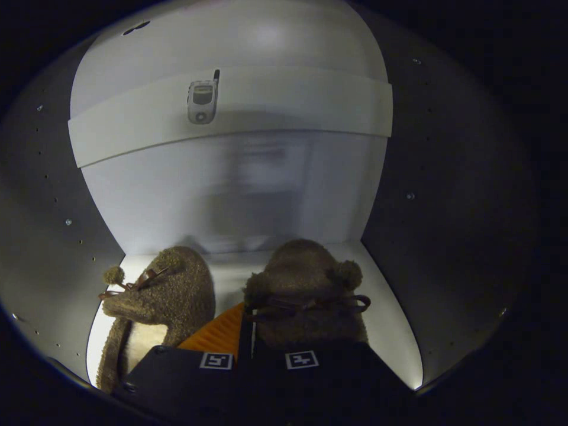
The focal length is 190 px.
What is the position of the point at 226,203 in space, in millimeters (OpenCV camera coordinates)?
(-58, -11, 190)

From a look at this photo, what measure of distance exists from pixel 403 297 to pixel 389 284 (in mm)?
30

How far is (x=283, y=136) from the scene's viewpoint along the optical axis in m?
0.156

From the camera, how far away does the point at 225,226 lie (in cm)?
20.8

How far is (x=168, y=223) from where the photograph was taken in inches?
7.65

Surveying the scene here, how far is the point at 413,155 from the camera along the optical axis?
5.39 inches

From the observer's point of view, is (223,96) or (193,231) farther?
(193,231)

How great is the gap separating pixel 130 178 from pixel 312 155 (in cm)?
18.5

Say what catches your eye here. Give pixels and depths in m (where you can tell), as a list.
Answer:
- white back panel (233, 189): 0.181 m
- open shoe cabinet (38, 225)

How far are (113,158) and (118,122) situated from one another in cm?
4.4

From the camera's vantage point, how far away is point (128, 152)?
134 millimetres

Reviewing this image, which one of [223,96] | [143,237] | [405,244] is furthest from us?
[143,237]

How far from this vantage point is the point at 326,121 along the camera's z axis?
151mm

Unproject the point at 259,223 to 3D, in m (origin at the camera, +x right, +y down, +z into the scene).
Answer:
(-0.027, 0.013, 0.212)

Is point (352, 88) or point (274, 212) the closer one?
point (352, 88)

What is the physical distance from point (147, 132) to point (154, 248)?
0.174 meters

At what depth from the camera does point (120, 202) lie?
164 mm

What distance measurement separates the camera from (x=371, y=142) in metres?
0.167
